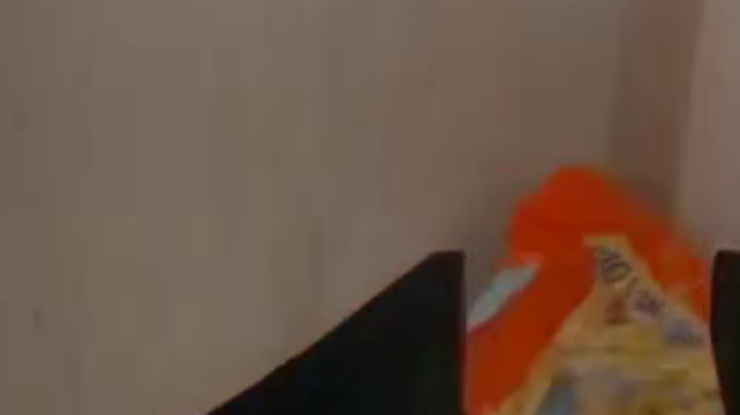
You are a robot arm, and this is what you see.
Query: Please determine how far apart the surface at (291, 25) and the surface at (102, 38) are. (in m)
Result: Approx. 0.030 m.
Query: Estimate depth: the surface at (616, 73). (in m)
Result: Approx. 0.143 m.
Query: How far away does the surface at (568, 118) sit from the point where this was shot in m?
Result: Approx. 0.146 m.
Query: What's the depth of the surface at (475, 134) in this frame in m?
Result: Approx. 0.147 m.
Query: distance the surface at (568, 118) and the surface at (211, 331)
(in m)
Result: Approx. 0.073 m.
Query: What's the distance from my viewpoint to the surface at (70, 160) in m?
Result: Approx. 0.152 m.
Query: Depth estimate for the surface at (211, 331), please. (in m)
Result: Approx. 0.160 m.
